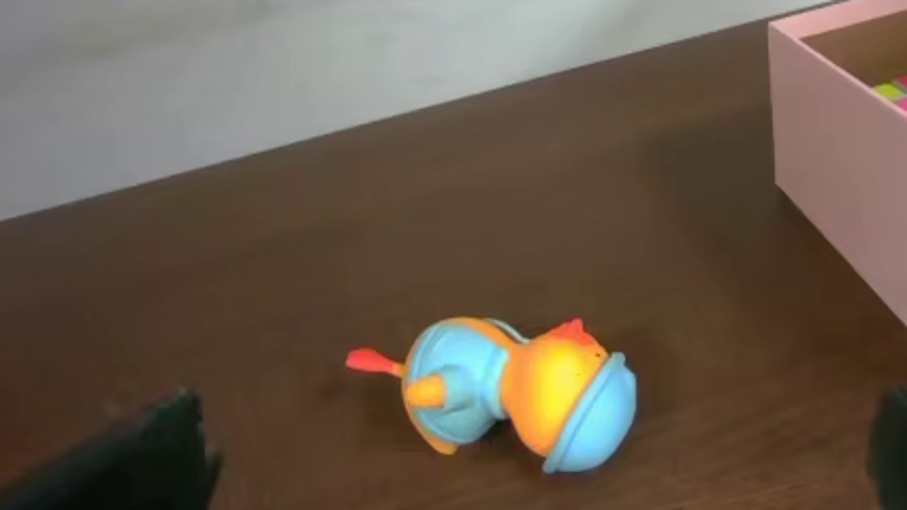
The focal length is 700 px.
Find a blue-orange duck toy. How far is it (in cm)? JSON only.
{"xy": [483, 376], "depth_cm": 27.7}
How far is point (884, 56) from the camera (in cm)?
37.5
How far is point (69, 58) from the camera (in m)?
0.57
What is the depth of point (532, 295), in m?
0.38
